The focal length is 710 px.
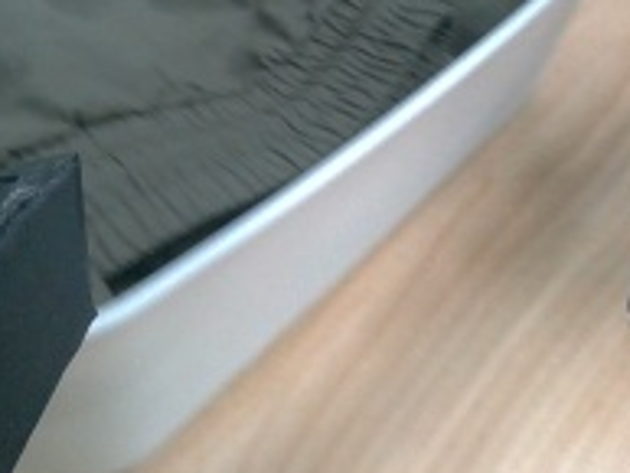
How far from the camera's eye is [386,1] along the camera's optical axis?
259mm

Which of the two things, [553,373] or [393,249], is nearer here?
[553,373]

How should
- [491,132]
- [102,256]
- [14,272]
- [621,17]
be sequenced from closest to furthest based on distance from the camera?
[14,272] → [102,256] → [491,132] → [621,17]

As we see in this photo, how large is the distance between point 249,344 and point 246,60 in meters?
0.121

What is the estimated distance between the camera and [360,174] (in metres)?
0.166

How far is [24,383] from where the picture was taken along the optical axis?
0.080 metres

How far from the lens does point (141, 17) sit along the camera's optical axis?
290mm

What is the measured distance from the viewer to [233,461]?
20.6 centimetres

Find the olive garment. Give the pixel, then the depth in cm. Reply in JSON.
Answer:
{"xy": [145, 92], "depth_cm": 22.2}

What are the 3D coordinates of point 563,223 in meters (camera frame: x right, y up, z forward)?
(0.094, 0.005, 0.271)

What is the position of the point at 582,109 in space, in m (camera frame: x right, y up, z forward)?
(0.118, 0.056, 0.311)

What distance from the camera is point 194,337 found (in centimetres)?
15.7

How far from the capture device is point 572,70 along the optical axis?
327 mm

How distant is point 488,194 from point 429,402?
0.092 metres

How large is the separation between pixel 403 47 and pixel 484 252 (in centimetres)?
7.9

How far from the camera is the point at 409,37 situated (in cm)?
24.8

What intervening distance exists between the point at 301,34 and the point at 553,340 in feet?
0.468

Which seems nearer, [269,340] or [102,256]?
[102,256]
